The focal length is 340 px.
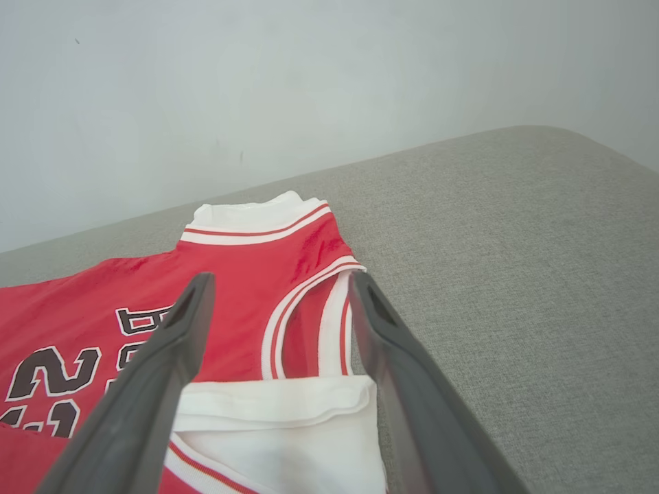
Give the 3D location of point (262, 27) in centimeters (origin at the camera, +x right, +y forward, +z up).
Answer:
(-9.6, 47.4, 31.8)

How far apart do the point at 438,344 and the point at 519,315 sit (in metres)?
0.053

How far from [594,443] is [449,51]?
20.55 inches

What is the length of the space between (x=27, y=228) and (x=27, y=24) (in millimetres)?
395

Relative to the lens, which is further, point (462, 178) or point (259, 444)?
point (462, 178)

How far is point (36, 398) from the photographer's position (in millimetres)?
223

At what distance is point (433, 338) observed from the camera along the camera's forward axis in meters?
0.214

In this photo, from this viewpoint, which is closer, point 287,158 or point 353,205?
point 353,205

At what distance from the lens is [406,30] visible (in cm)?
49.2

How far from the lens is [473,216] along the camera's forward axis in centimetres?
29.7

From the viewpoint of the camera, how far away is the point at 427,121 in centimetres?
57.1

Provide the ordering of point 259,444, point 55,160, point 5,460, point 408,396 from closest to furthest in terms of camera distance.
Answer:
point 408,396 → point 259,444 → point 5,460 → point 55,160

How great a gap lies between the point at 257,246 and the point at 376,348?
0.735ft

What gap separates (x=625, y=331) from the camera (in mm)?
197

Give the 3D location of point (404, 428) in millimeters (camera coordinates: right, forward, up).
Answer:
(15, 67, -35)

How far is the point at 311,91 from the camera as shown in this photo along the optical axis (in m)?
0.531

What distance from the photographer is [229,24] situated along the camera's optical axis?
0.467 m

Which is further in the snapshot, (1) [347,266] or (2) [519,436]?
(1) [347,266]

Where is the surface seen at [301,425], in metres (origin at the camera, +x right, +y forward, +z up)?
(-0.014, 0.167, -0.089)

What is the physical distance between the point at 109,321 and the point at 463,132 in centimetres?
57.7

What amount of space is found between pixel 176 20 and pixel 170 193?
0.283m

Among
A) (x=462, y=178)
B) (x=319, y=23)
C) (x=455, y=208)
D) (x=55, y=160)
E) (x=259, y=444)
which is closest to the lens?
(x=259, y=444)

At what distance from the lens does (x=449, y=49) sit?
20.15 inches
